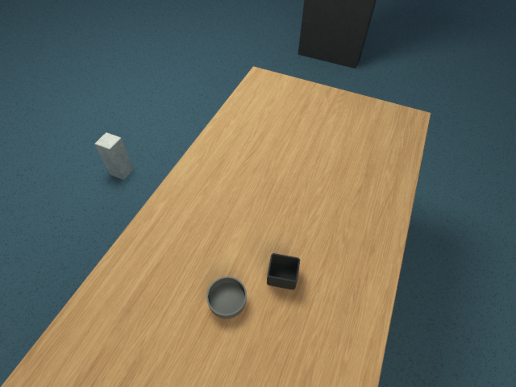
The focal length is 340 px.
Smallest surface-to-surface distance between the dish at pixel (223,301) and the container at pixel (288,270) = 68 mm
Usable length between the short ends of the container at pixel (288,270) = 77 mm
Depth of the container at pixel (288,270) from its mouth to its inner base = 55 mm
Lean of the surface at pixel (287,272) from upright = 90 deg
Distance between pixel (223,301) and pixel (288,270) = 209 mm
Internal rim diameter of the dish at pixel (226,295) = 102 mm
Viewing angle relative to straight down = 37 deg
